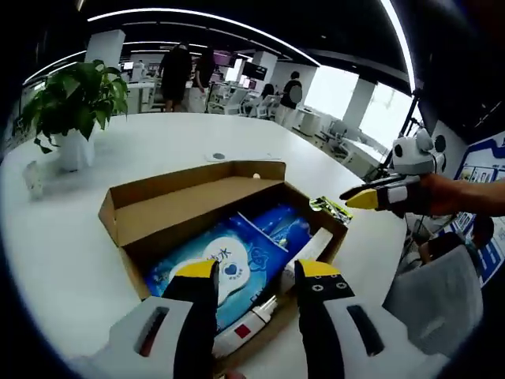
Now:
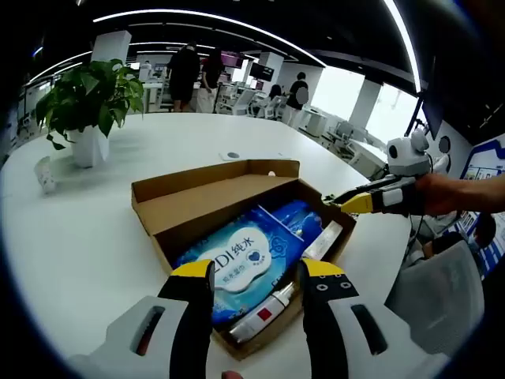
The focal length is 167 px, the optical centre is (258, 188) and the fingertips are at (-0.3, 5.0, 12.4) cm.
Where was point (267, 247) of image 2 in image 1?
[246, 259]
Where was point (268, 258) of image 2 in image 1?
[246, 271]
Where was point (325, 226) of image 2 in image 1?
[313, 233]
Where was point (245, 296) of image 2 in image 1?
[219, 313]
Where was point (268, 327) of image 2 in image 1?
[246, 344]
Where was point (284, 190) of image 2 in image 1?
[268, 195]
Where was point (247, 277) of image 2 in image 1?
[222, 293]
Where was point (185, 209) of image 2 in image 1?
[161, 216]
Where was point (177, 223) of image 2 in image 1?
[147, 233]
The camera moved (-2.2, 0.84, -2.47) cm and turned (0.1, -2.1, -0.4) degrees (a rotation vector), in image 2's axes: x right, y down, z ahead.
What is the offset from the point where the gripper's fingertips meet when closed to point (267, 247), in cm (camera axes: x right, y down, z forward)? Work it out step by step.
In image 1: (246, 259)
Lens distortion: too large to triangulate
Estimated depth ≈ 22.6 cm
Right of the camera ≈ 1.3 cm
Down from the camera ≈ 8.3 cm
From the fingertips = (right, down, depth) - fingertips = (1.3, 8.3, 22.6) - (-0.3, 5.0, 12.4) = (1.6, 3.3, 10.2) cm
Would closing now pinch that exact spot? no
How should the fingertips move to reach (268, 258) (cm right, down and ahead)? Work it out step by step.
In image 1: (246, 271)
Lens distortion: too large to triangulate
Estimated depth ≈ 21.2 cm
Right of the camera ≈ 1.4 cm
Down from the camera ≈ 9.5 cm
From the fingertips = (right, down, depth) - fingertips = (1.4, 9.5, 21.2) - (-0.3, 5.0, 12.4) = (1.7, 4.5, 8.8) cm
Would closing now pinch that exact spot? no
